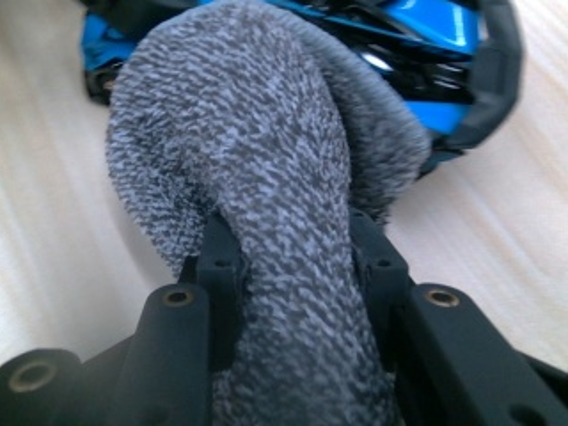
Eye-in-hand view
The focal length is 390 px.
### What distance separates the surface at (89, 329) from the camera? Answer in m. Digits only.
0.114

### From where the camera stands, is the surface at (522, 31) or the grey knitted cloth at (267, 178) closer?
grey knitted cloth at (267, 178)

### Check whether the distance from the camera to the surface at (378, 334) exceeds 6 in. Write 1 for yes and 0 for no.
0

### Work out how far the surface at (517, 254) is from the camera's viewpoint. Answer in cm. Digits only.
13.3

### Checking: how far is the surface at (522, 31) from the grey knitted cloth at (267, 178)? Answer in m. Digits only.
0.157

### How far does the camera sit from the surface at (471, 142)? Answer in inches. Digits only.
4.5

